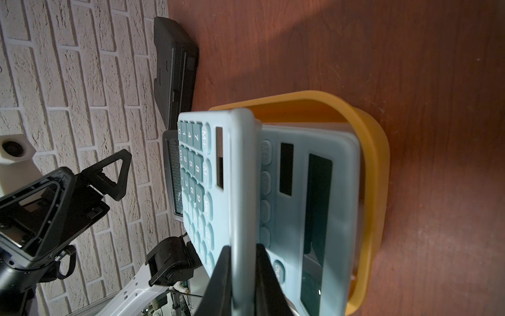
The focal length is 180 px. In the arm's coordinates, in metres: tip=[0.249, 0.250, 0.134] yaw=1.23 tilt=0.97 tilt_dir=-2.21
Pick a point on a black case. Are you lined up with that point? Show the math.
Black case: at (176, 47)
Where the gripper would land if it went straight down: (291, 230)
Error right in the image: about -0.358 m
Error up in the image: about 0.198 m
Image right, in the arm's axes = (cos(yaw), sin(yaw)) = (cos(1.23), sin(1.23)) = (0.334, 0.942)
Image up, in the arm's axes = (-sin(yaw), cos(yaw)) = (-0.942, 0.334)
Move = error right * image right + error up * image up = -0.358 * (0.334, 0.942) + 0.198 * (-0.942, 0.334) = (-0.306, -0.271) m
New position = tip + move = (0.249, 0.250) + (-0.306, -0.271) = (-0.057, -0.021) m
Length of the move = sqrt((-0.306)^2 + (-0.271)^2) = 0.409 m
Lined up (within 0.02 m)? 0.409 >= 0.02, so no
